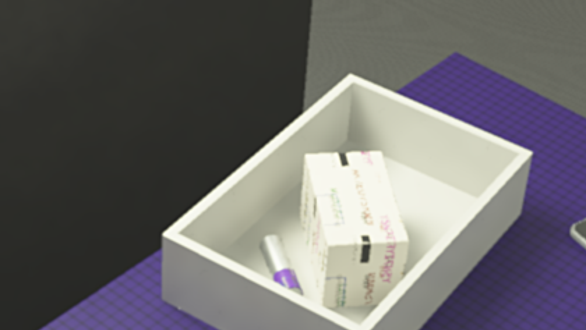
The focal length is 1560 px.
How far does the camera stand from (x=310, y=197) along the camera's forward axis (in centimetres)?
140.1

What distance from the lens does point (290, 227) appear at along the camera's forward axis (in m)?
1.451

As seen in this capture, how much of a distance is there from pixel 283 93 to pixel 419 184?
1.336 ft

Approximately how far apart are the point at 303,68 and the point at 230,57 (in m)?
0.157

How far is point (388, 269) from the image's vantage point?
1.351m

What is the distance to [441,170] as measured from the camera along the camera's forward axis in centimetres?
150.9

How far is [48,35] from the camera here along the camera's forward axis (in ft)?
4.911

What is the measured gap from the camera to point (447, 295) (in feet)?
4.569

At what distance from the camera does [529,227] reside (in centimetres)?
147.6

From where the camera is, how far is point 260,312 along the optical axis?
1.302m

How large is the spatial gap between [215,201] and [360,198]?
0.418 feet

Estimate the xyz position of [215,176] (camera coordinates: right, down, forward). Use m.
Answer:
(-0.091, 0.013, 1.848)

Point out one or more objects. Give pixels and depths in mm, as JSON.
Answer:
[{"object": "battery", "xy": [279, 263], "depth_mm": 1380}, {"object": "box", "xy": [352, 229], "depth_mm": 1340}]

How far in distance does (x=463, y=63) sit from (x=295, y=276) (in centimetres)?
41.8

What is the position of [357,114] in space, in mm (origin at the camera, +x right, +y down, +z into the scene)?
(64, -49, 1535)
